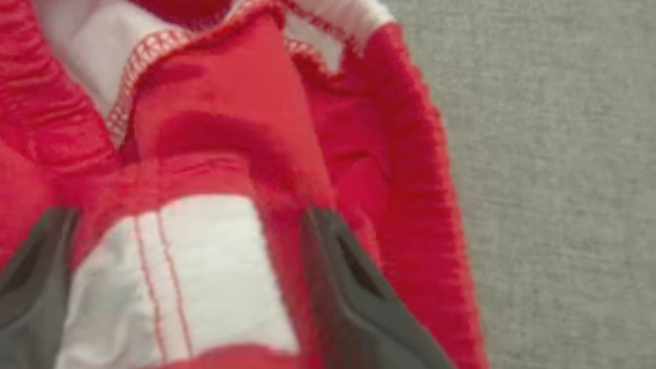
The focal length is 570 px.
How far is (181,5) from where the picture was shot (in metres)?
0.119

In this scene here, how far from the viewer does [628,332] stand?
118 millimetres

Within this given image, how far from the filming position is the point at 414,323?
0.088 m

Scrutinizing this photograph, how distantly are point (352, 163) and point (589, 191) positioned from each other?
0.048 meters

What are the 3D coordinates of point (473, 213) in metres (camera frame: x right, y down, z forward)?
(0.029, 0.006, 0.125)

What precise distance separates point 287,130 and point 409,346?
0.044m

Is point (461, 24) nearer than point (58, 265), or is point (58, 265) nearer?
point (58, 265)

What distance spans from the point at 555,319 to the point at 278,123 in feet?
0.208

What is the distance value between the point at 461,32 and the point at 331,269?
3.16 inches

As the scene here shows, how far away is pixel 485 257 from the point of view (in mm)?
121

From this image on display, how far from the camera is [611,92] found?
0.476ft

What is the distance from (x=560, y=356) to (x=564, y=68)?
0.222 ft

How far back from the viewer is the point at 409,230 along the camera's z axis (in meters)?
0.118

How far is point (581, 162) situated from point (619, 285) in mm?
27

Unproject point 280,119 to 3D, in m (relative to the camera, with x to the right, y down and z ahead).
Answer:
(-0.009, -0.012, 0.105)

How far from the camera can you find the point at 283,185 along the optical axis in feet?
0.338

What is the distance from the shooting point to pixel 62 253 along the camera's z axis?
85 millimetres

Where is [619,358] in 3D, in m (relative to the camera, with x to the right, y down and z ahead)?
(0.051, 0.031, 0.116)

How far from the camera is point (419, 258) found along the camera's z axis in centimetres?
11.3
